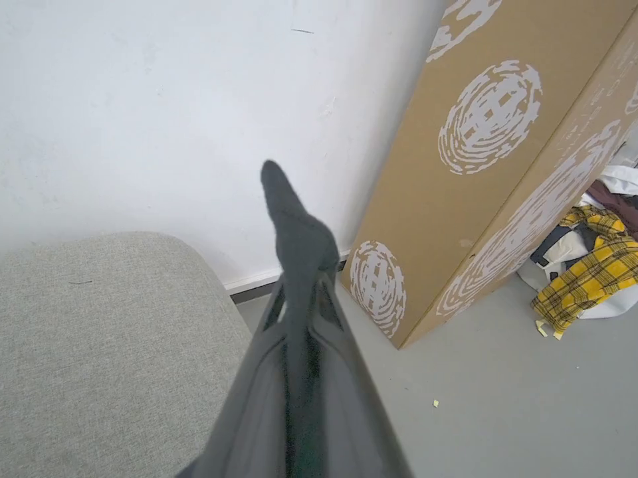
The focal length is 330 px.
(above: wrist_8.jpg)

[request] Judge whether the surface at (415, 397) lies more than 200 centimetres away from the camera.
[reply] No
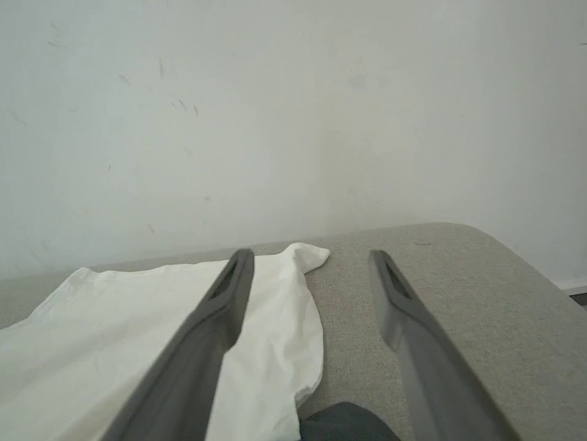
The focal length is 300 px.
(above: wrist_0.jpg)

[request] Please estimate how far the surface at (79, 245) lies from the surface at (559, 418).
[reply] 75.8 centimetres
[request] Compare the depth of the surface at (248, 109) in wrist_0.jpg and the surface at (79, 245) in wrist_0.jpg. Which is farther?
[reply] The surface at (79, 245) in wrist_0.jpg
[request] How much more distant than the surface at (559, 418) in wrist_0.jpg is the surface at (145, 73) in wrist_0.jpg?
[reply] 28.6 centimetres
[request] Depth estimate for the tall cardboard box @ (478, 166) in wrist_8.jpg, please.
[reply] 52.1 centimetres
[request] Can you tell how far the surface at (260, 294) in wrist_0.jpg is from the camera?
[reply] 32.7 centimetres
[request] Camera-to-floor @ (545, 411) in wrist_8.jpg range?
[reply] 73.1 centimetres
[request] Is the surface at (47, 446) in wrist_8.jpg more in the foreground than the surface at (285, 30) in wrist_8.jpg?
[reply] Yes
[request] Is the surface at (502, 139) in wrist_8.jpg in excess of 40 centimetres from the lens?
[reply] Yes
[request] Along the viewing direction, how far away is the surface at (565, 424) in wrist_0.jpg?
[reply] 17.8 centimetres
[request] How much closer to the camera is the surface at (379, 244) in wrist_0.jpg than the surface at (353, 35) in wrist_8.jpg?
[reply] 10.0 centimetres
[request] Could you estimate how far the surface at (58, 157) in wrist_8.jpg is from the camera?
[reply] 39.3 centimetres
